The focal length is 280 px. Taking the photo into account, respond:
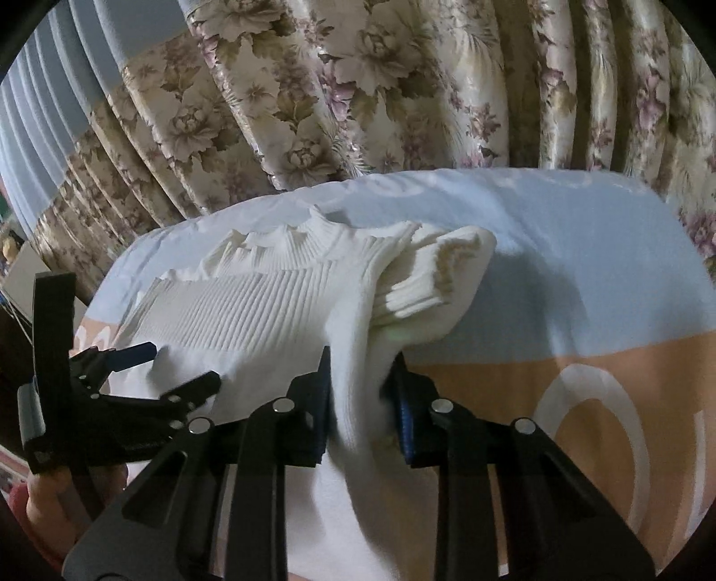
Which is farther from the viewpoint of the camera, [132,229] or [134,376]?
[132,229]

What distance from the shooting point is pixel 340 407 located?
8.4 cm

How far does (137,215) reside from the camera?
72.4 centimetres

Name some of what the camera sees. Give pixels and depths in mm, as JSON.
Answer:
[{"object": "bed sheet", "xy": [560, 250], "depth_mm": 184}, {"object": "folded-in sleeve cuff", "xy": [430, 277], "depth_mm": 118}]

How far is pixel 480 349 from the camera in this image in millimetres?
163

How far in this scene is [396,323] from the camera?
0.399ft

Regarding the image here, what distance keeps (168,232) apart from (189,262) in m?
0.176

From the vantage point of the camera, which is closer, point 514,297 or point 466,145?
point 514,297

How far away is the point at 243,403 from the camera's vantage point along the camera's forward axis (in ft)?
0.541

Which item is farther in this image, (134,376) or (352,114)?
(352,114)

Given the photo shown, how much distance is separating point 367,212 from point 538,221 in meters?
0.175

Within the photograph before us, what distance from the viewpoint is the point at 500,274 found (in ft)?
0.625

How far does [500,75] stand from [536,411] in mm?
413

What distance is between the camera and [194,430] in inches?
2.43

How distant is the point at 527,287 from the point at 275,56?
0.566 m

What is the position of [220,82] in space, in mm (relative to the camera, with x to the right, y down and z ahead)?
(-264, -391, 372)

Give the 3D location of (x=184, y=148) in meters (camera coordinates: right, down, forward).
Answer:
(-0.398, -0.316, 0.483)

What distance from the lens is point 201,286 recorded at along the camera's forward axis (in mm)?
280
